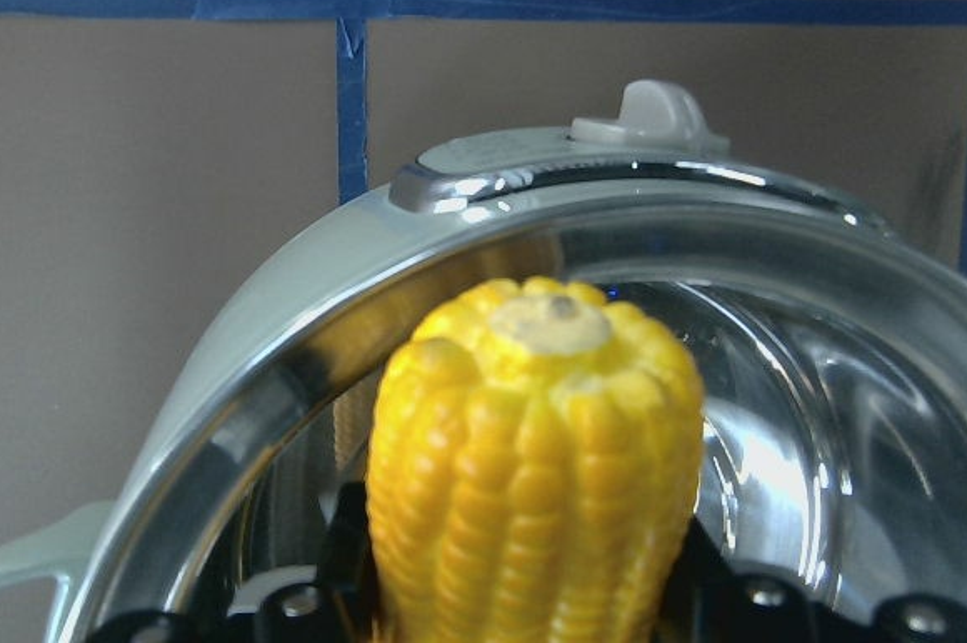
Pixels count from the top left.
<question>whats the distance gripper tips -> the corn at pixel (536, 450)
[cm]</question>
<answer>approximately 5.7 cm</answer>
